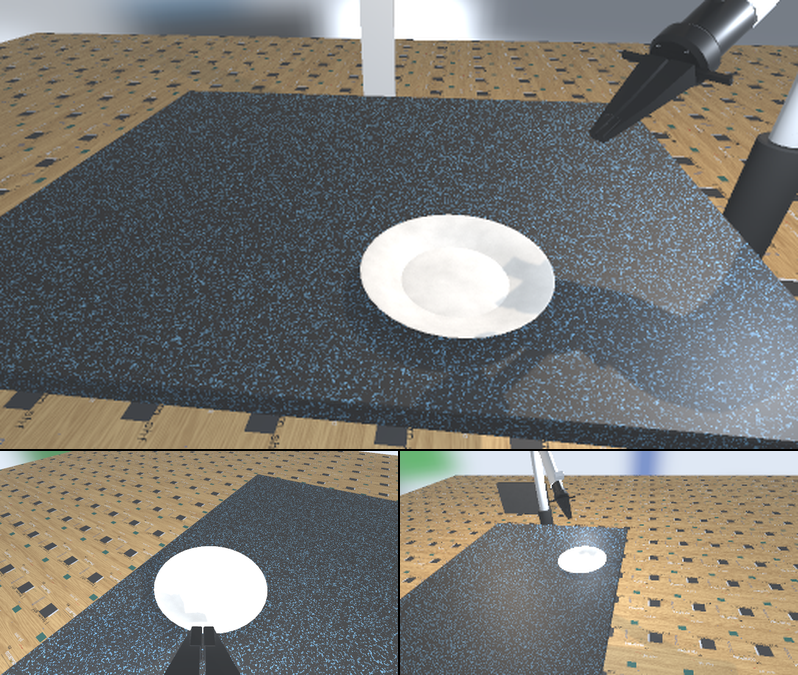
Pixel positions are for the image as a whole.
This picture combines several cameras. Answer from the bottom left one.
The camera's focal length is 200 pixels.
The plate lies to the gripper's right.
